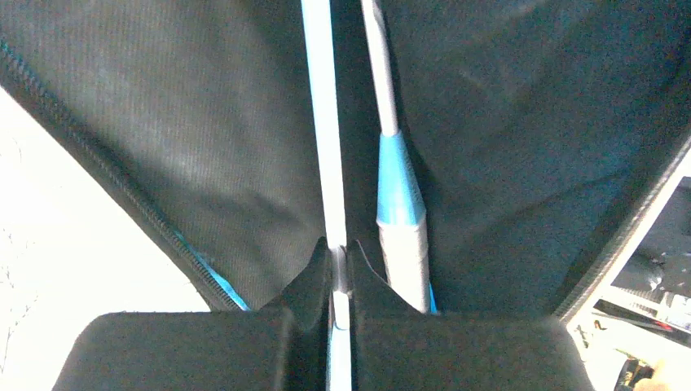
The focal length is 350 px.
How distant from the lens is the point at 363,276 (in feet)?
0.327

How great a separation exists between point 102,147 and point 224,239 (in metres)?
0.058

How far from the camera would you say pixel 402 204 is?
15.3 centimetres

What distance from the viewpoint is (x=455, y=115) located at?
0.428 feet

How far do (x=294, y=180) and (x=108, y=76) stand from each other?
7.6 centimetres

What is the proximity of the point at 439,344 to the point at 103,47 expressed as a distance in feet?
0.411

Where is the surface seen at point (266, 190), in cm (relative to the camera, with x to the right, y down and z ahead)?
(-3.5, -0.4, 15.3)

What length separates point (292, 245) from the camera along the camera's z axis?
0.561ft

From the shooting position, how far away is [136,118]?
0.383 ft

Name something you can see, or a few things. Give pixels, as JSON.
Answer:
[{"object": "thin pale racket shaft", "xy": [322, 122]}]

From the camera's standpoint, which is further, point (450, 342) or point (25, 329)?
point (25, 329)

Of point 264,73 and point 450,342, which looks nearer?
point 450,342

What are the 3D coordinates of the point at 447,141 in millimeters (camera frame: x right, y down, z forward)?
(39, -23, 138)

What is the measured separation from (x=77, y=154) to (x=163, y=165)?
2.5 cm

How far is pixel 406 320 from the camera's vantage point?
0.034 metres

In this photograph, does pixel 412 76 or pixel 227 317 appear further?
pixel 412 76

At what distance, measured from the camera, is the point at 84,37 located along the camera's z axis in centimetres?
10.3

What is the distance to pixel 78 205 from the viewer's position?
12.0 cm
